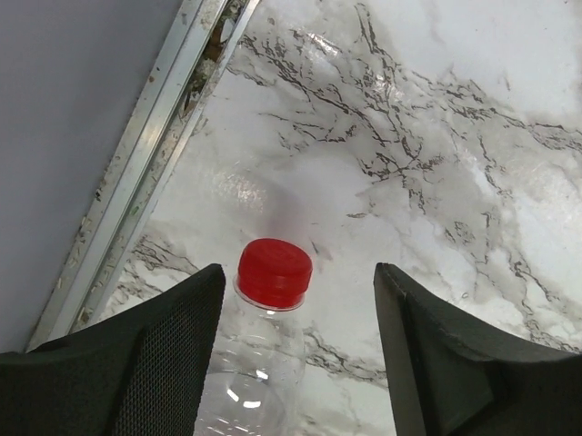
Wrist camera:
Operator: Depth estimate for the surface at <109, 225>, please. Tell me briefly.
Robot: 24.1 cm.
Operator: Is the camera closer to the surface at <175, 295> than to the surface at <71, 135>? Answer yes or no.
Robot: yes
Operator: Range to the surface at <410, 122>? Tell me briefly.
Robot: That's 17.9 cm.
